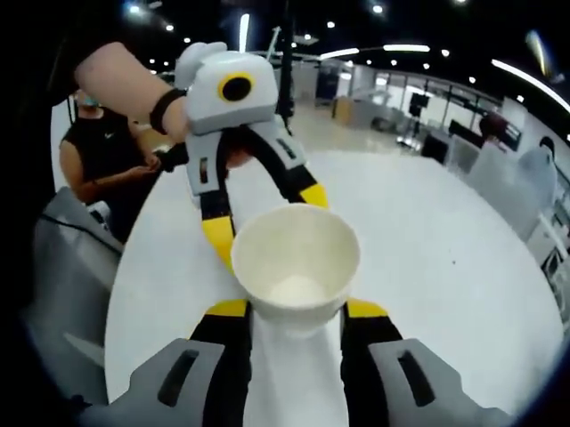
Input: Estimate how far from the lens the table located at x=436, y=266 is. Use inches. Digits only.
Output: 10.1
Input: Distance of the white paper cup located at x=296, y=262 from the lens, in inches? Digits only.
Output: 5.1
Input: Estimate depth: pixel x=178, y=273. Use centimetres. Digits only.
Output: 21.9
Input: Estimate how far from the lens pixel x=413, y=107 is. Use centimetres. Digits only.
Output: 319.1
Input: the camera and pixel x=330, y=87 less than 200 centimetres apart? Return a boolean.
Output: false
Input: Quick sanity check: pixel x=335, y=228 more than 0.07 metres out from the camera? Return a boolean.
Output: true
